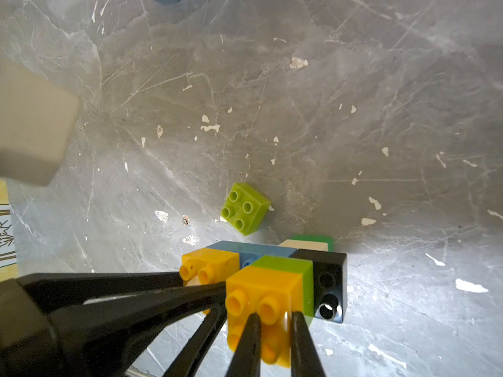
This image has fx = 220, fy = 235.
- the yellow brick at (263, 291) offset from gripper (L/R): Left by 0.004 meters
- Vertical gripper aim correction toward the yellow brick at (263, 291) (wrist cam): Up
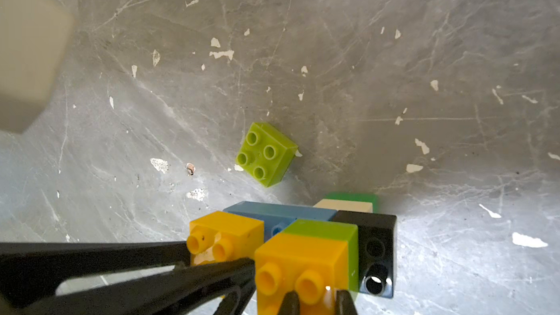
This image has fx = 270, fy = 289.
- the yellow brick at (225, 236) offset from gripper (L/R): Left by 0.042 meters
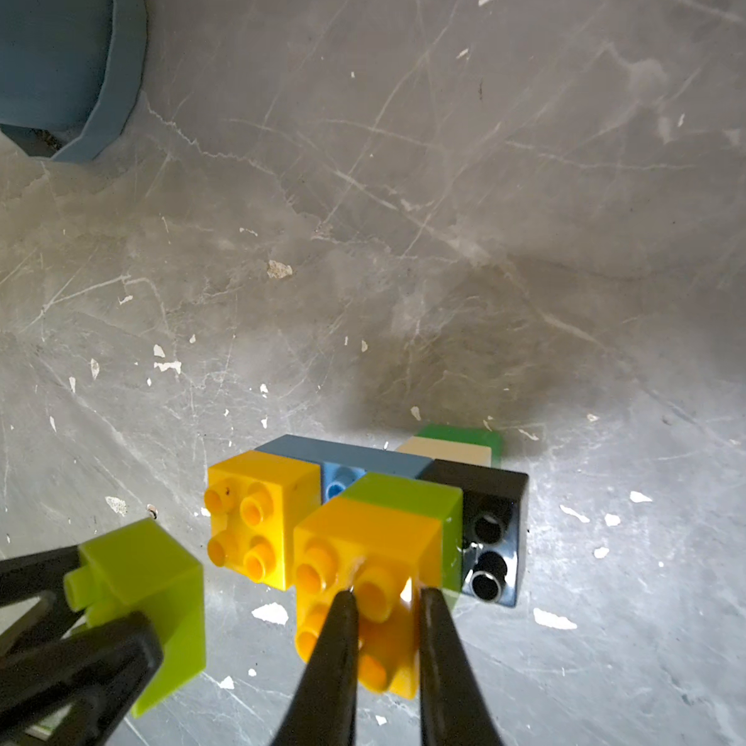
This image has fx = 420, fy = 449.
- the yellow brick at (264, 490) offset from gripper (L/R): Left by 0.034 meters
